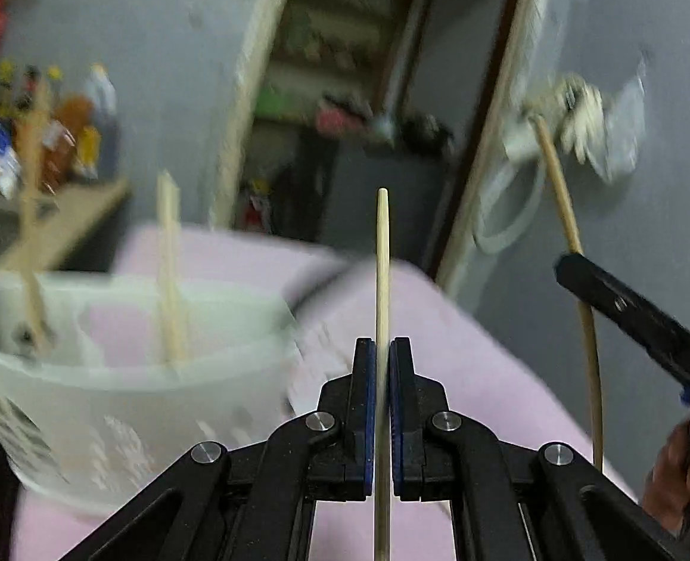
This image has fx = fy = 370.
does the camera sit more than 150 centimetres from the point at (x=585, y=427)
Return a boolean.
false
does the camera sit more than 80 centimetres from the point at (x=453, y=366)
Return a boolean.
false
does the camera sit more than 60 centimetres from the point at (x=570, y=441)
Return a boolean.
false
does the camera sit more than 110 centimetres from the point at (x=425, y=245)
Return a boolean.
true
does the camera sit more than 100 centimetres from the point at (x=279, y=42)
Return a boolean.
true
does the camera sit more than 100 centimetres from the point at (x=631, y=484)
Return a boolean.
false
